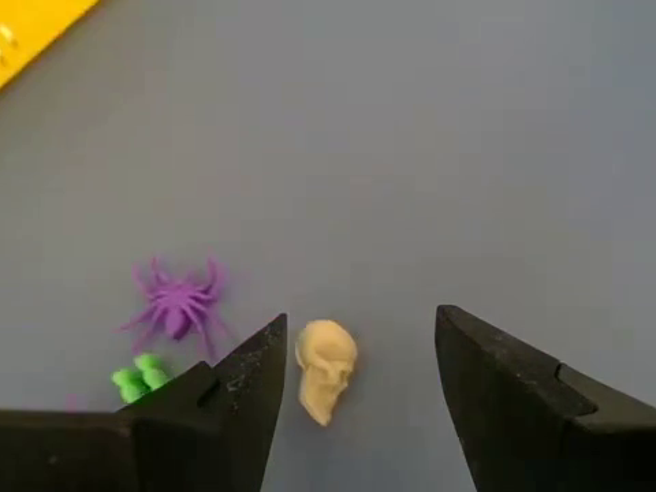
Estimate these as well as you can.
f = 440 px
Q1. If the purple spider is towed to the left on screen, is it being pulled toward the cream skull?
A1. No.

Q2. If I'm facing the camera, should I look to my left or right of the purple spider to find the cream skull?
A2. Left.

